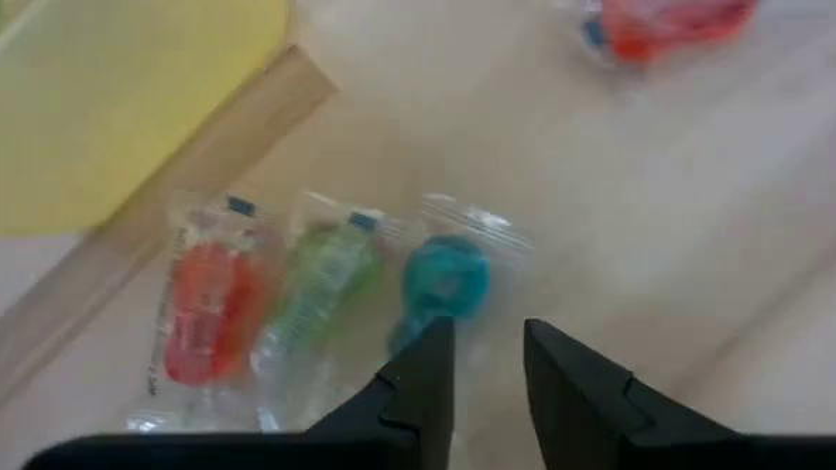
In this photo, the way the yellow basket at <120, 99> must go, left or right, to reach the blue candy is right.
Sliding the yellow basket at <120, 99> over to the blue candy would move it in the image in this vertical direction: down.
